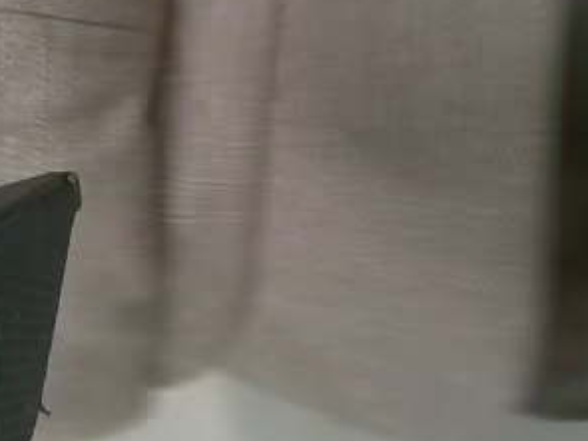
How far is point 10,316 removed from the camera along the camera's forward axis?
0.267ft

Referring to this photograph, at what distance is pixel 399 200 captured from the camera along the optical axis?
5.95 inches

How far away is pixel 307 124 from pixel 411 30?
0.027 metres

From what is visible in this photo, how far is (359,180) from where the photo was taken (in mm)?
152

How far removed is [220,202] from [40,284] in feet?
0.230

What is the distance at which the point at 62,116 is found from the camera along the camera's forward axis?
138mm

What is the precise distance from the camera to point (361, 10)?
0.477 feet

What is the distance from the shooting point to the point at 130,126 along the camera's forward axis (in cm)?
14.7

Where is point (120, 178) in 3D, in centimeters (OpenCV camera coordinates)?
(-3.3, -0.8, 15.0)

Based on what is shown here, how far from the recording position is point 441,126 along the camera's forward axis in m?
0.144

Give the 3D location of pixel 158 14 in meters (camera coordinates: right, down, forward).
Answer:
(-0.026, -0.039, 0.146)

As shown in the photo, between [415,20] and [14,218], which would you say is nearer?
[14,218]

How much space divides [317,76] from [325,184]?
2.1 cm

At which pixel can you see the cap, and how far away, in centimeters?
(214, 32), 14.9 centimeters

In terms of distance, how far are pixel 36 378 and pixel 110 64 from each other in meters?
0.067

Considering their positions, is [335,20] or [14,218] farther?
[335,20]

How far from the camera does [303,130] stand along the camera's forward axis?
153 mm
